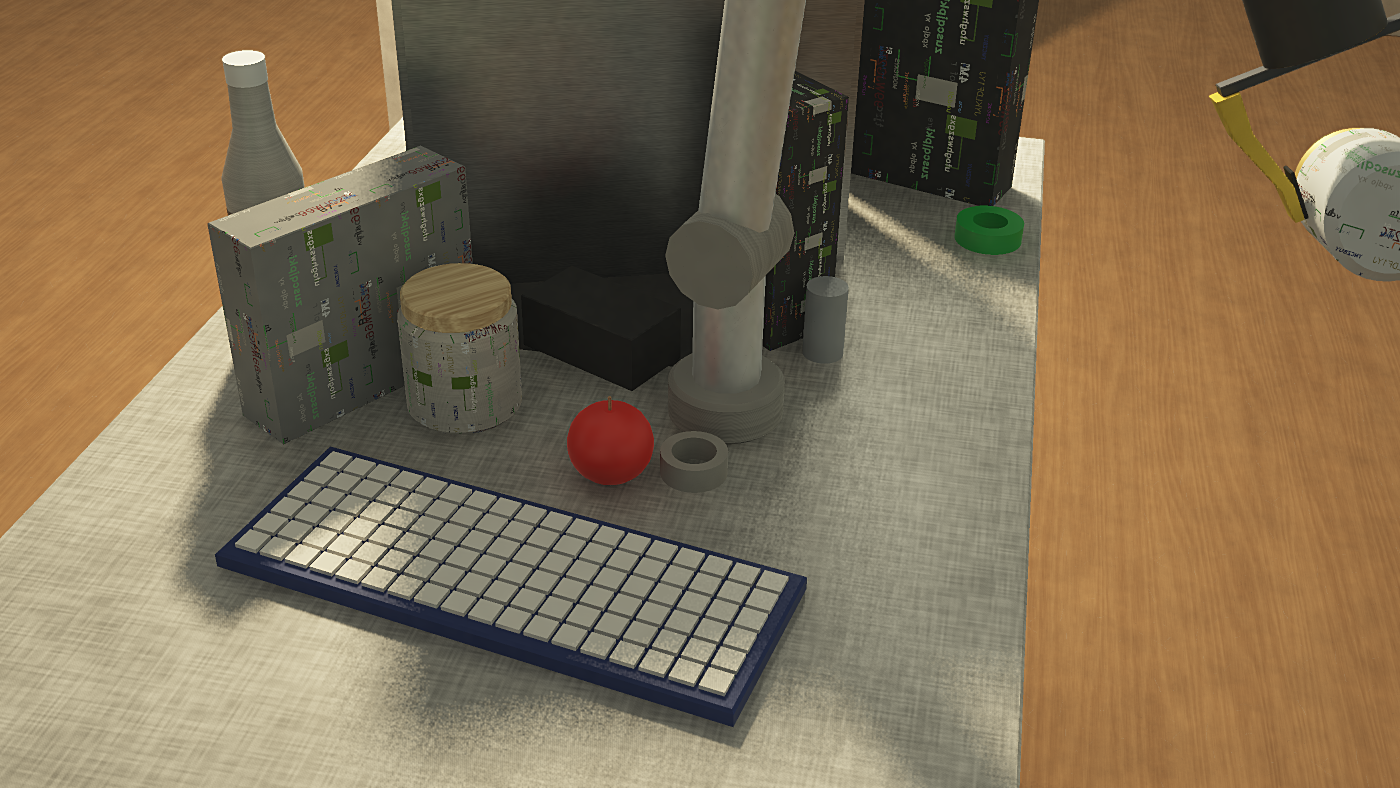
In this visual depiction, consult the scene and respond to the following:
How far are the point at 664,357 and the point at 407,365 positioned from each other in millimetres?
205

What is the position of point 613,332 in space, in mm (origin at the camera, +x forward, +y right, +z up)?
(1126, -66, 47)

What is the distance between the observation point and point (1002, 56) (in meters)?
1.34

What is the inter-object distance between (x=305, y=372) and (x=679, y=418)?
0.27 metres

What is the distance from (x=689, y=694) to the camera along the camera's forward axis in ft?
2.81

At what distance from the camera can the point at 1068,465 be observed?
7.345ft

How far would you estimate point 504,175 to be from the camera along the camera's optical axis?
48.21 inches

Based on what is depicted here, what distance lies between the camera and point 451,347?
1044 mm

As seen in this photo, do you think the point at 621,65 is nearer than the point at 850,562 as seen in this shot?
No

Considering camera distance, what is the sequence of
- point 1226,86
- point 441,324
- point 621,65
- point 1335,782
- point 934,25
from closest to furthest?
point 1226,86
point 441,324
point 621,65
point 934,25
point 1335,782

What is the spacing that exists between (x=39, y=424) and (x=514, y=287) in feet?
4.36

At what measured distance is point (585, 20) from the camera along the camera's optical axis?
1.16 meters

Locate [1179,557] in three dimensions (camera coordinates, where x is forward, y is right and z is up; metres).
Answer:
(2.062, 0.665, -0.227)

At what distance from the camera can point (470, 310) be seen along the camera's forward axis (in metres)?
1.04

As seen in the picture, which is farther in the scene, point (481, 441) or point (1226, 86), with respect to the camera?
point (481, 441)

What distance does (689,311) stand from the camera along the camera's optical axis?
124.6cm

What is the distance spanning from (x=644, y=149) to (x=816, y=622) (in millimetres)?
475
